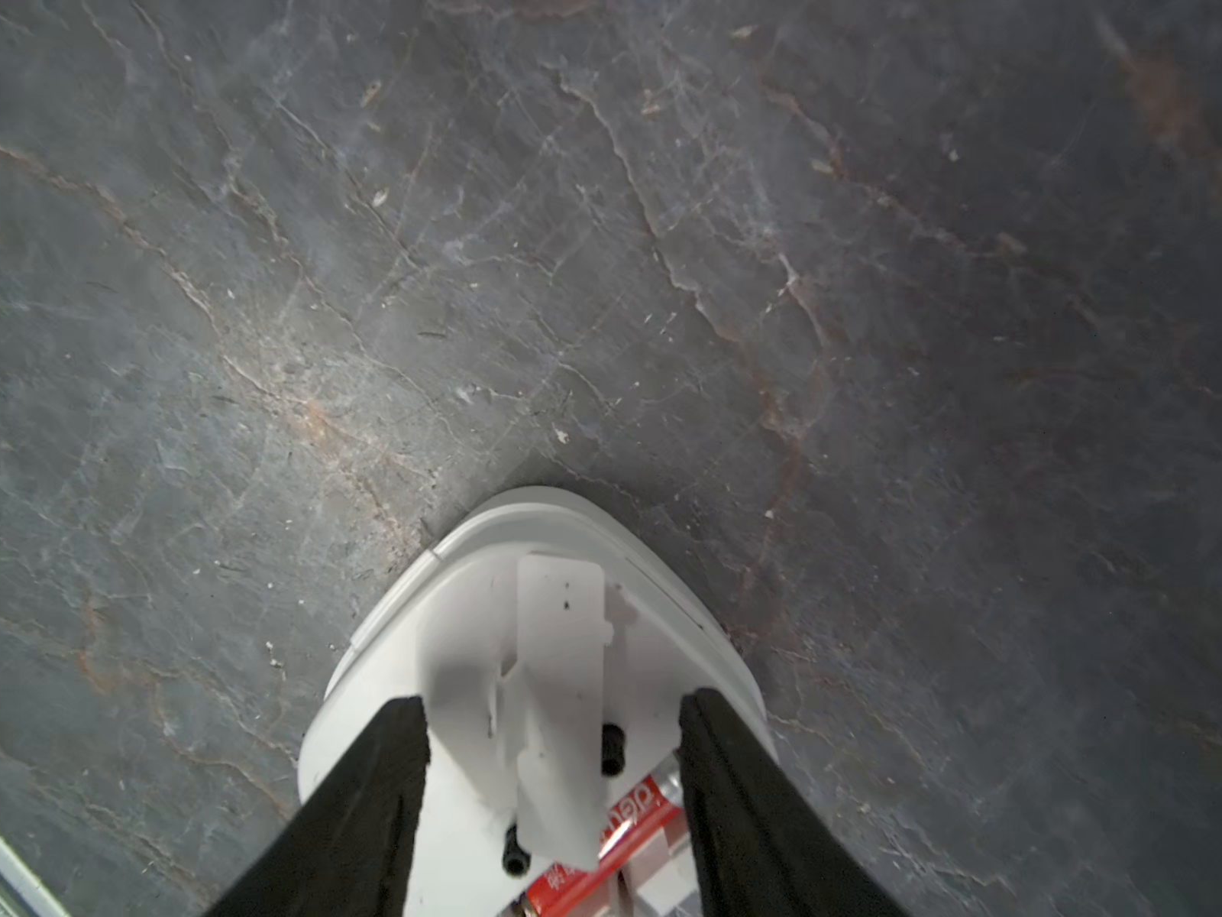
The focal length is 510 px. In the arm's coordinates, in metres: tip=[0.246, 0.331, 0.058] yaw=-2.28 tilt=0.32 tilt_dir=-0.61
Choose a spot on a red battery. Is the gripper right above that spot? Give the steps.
Red battery: at (611, 841)
Where the gripper would land: (556, 709)
Gap right in the picture ≈ 0.012 m
Gap up in the picture ≈ -0.034 m
Picture right, in the arm's axes = (cos(yaw), sin(yaw)) = (cos(-2.28), sin(-2.28)) = (-0.651, -0.759)
Picture up, in the arm's axes = (-sin(yaw), cos(yaw)) = (0.759, -0.651)
Move = gap right · picture right + gap up · picture up = 0.012 · (-0.651, -0.759) + (-0.034) · (0.759, -0.651) = (-0.034, 0.013) m
New position = tip + move = (0.246, 0.331) + (-0.034, 0.013) = (0.212, 0.344) m
Length of the move = √((-0.034)² + 0.013²) = 0.036 m
Lined up (within 0.02 m)? 0.036 ≥ 0.02, so no
